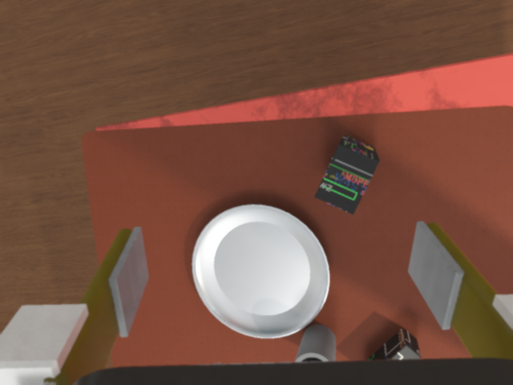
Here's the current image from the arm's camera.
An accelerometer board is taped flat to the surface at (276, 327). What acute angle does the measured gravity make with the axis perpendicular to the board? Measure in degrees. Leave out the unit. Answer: 26
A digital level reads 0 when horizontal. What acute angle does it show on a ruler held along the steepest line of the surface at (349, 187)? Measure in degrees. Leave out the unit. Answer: 0
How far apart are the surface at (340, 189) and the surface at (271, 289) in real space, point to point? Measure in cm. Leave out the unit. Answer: 18.6
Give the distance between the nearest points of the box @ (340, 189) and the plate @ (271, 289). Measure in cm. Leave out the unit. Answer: 5.0
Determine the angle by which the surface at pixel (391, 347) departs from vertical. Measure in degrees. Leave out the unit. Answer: 0
